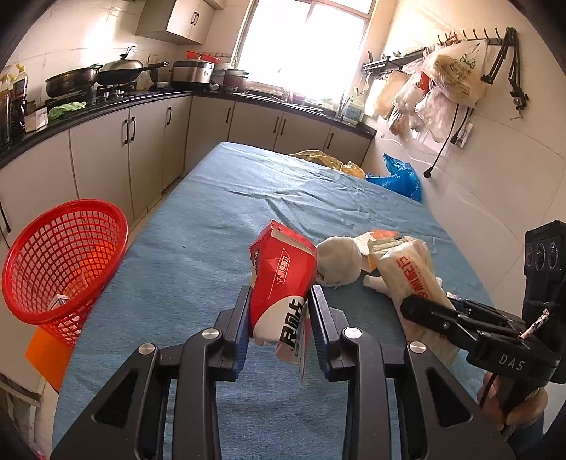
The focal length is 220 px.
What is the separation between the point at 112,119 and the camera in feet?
2.067

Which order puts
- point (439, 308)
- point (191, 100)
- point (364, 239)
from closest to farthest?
1. point (439, 308)
2. point (364, 239)
3. point (191, 100)

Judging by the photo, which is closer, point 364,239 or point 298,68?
point 364,239

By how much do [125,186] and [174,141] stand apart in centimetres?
59.9

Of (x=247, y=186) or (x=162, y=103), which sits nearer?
(x=247, y=186)

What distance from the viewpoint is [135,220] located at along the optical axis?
1.127 m

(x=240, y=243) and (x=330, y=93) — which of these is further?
(x=330, y=93)

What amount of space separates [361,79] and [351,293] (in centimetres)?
207.9

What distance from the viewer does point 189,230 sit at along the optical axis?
24.8 cm

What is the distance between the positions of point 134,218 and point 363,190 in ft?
4.129

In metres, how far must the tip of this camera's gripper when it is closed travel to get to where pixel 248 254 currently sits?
0.123

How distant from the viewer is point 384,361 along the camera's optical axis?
0.208 ft

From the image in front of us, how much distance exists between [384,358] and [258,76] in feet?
7.597

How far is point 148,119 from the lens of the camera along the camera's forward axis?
0.916 m

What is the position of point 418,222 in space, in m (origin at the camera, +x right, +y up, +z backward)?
(0.374, 0.034, -0.506)

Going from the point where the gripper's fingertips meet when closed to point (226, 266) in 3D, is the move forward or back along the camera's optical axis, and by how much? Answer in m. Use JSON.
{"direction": "forward", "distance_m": 0.092}

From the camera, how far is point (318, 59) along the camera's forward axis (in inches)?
61.62

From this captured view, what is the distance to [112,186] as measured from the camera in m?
0.809

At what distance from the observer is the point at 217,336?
7.7cm

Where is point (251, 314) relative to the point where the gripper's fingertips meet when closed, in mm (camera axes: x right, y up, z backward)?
(-14, -4, 30)

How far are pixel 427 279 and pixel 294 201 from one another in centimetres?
27.8

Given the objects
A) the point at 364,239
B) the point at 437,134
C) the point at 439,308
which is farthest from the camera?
the point at 437,134

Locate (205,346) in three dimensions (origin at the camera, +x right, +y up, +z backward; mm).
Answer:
(-29, -43, -71)

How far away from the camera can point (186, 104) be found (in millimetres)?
1299

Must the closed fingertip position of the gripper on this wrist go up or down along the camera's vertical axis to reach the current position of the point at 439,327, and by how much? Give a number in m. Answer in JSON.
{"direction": "down", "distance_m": 0.028}

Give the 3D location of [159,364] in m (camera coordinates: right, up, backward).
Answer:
(-0.046, -0.049, -0.061)

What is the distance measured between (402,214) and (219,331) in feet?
1.822
